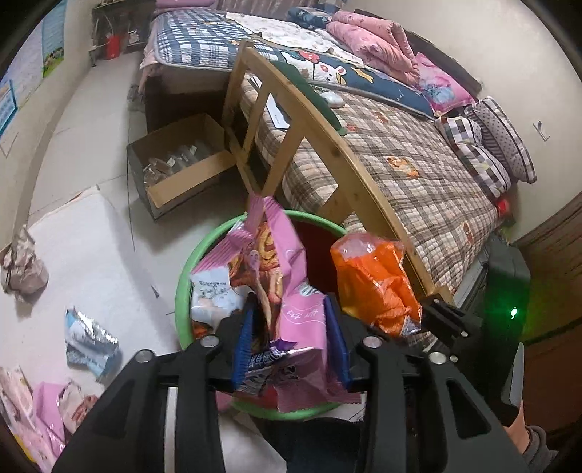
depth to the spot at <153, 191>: 20.4 inches
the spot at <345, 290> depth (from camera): 7.1 inches
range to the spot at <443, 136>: 42.0 inches
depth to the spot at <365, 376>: 2.4 inches
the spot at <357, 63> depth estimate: 35.3 inches
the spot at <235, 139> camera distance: 25.6 inches
